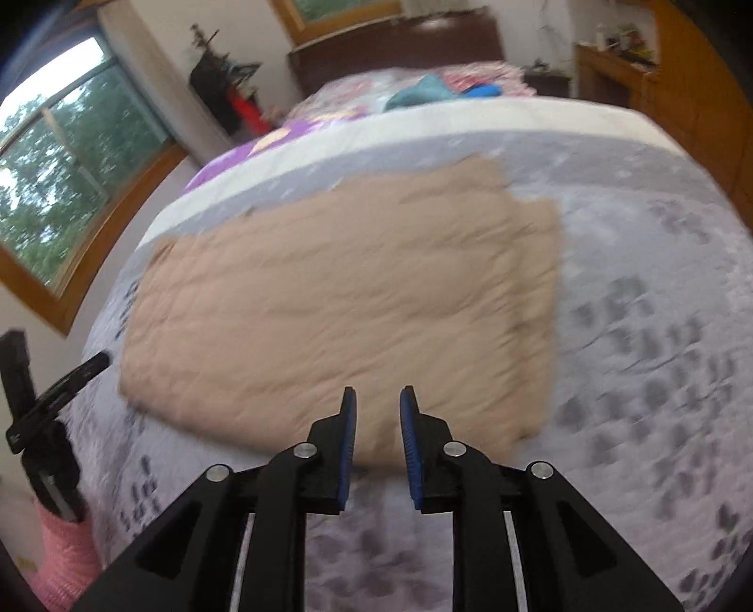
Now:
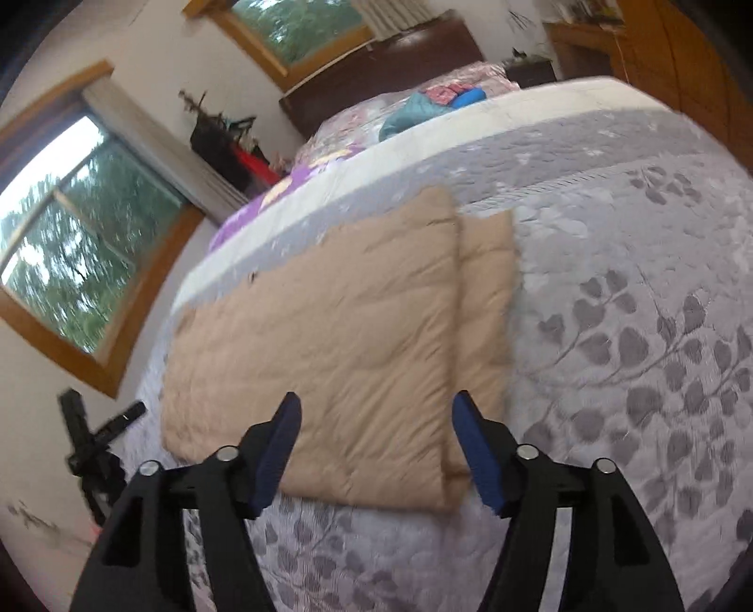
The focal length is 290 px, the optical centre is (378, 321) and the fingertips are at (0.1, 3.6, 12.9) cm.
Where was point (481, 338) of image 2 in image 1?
[535, 309]
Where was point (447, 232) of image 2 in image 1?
[503, 202]
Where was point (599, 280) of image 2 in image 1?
[624, 283]
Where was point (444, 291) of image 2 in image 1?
[508, 253]
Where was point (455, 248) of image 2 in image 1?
[513, 217]
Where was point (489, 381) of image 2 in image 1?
[541, 350]
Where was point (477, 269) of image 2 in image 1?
[529, 244]
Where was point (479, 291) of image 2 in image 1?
[532, 265]
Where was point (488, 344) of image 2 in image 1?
[543, 316]
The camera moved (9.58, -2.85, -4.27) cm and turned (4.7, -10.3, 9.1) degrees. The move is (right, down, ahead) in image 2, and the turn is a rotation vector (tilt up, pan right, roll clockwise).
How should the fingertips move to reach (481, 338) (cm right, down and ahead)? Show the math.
Match in image 1: (535, 309)
Lens distortion: too large to triangulate
Depth by eye ≈ 19.5 cm
Right of the camera ≈ 7.2 cm
Down from the camera ≈ 1.2 cm
From the fingertips = (right, down, depth) - fingertips = (7.2, 1.2, 19.5) - (0.1, 3.6, 12.9) = (7.1, -2.4, 6.6) cm
Between the fingers? no
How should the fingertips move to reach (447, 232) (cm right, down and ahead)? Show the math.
Match in image 1: (503, 202)
Lens distortion: too large to triangulate
Depth by eye ≈ 25.1 cm
Right of the camera ≈ 6.3 cm
Down from the camera ≈ -8.1 cm
From the fingertips = (right, down, depth) - fingertips = (6.3, -8.1, 25.1) - (0.1, 3.6, 12.9) = (6.2, -11.7, 12.2) cm
Between the fingers? no
